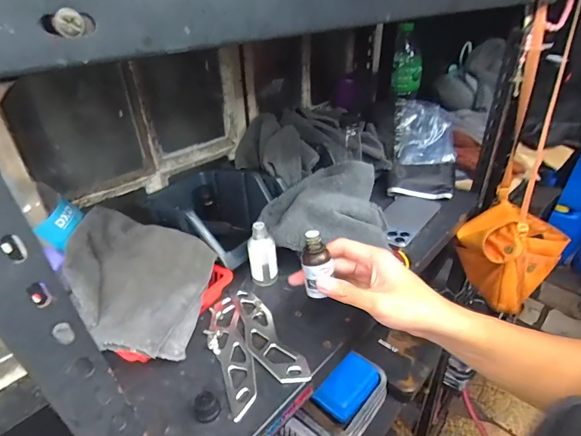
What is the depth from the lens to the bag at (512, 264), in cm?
63.3
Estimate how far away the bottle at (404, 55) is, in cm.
75.4
